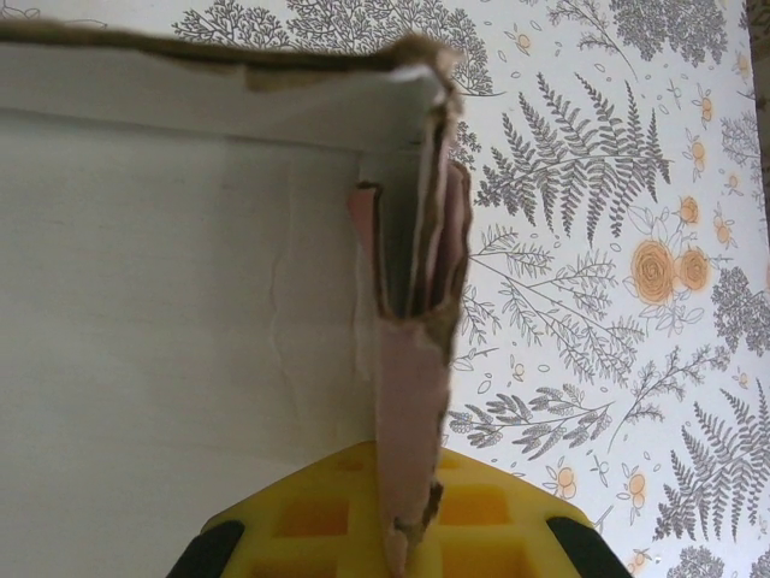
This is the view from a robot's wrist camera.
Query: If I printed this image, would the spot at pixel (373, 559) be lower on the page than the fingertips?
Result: yes
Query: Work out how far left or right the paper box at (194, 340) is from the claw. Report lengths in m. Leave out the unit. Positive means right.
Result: -0.053
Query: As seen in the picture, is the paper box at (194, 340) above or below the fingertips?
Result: above
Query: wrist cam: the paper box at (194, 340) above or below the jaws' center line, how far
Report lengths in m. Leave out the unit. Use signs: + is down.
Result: -0.006
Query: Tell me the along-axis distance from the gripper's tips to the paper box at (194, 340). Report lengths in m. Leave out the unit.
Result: 0.039
